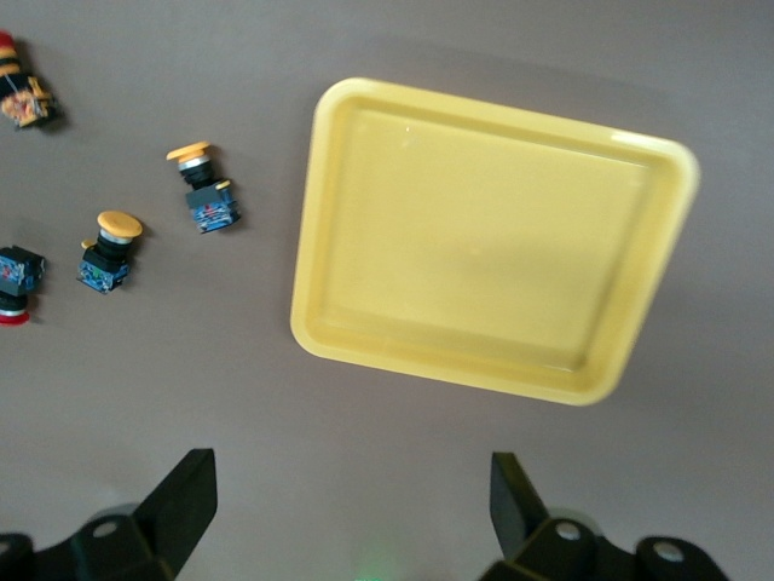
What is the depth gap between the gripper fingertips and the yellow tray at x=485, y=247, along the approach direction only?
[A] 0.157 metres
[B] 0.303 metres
B
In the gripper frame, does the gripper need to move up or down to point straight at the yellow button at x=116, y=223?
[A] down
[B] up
B
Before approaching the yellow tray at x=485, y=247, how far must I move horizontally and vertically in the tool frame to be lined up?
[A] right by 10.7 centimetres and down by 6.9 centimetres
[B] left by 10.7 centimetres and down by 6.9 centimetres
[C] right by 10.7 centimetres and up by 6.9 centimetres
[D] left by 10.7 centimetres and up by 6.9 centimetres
C
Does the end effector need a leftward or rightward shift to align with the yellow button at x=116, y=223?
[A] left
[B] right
A
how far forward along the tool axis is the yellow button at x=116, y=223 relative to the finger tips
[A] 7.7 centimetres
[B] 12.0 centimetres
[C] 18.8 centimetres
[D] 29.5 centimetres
D
